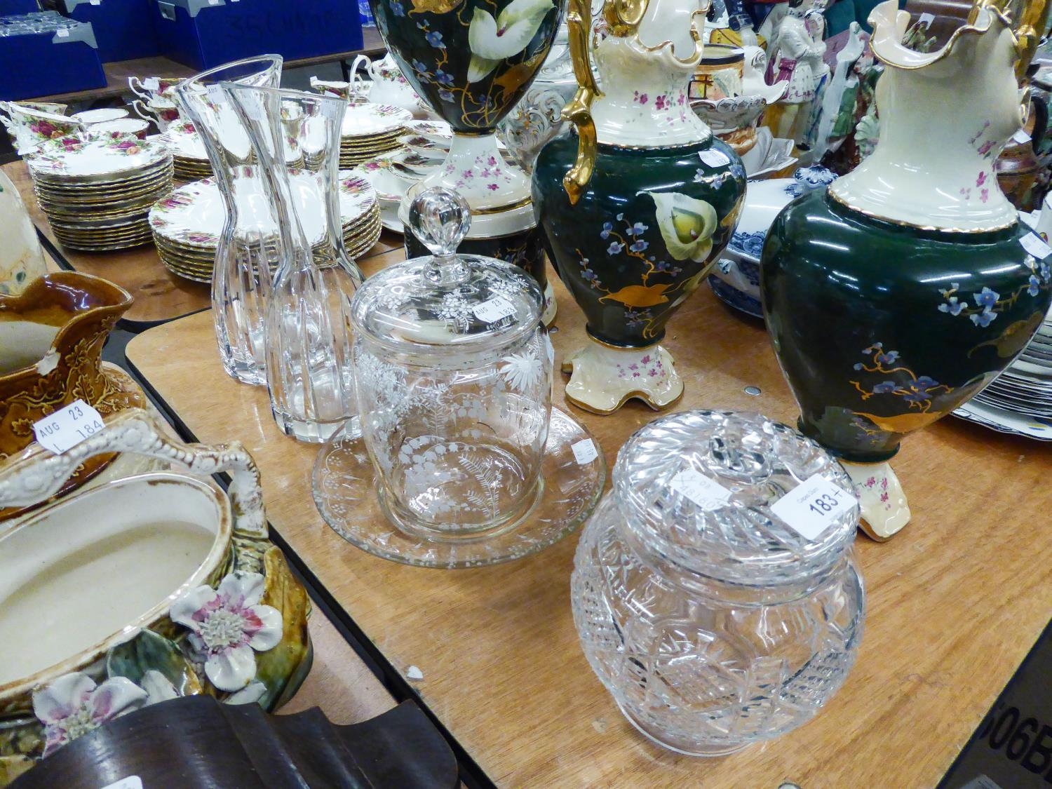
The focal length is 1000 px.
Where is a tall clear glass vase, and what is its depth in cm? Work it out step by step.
Position in the image: (305, 258)
Endpoints: (290, 90), (321, 441)
Size in pixels = sqrt((321 - 290)^2 + (441 - 90)^2) = 352 px
True size ≈ 27.8 cm
Distance from the camera = focal length * true size / size in pixels = 1000 * 27.8 / 352 = 79.0 cm
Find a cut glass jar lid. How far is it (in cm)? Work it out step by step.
Position in the image: (736, 496)
Endpoints: (616, 465), (855, 528)
Size in pixels = sqrt((855 - 616)^2 + (528 - 465)^2) = 247 px
True size ≈ 13.0 cm
Distance from the camera = focal length * true size / size in pixels = 1000 * 13.0 / 247 = 52.6 cm
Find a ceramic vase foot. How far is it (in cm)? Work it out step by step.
Position in the image: (621, 378)
Endpoints: (563, 372), (682, 379)
Size in pixels = sqrt((682 - 563)^2 + (379 - 372)^2) = 119 px
True size ≈ 10.0 cm
Distance from the camera = focal length * true size / size in pixels = 1000 * 10.0 / 119 = 84.0 cm
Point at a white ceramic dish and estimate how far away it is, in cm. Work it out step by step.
Position in the image: (210, 210)
Endpoints: (149, 219), (374, 196)
Size in pixels = sqrt((374 - 149)^2 + (219 - 196)^2) = 226 px
True size ≈ 22.8 cm
Distance from the camera = focal length * true size / size in pixels = 1000 * 22.8 / 226 = 100.9 cm
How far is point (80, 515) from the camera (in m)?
0.596
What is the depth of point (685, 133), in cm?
74.5
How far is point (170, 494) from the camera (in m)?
0.600
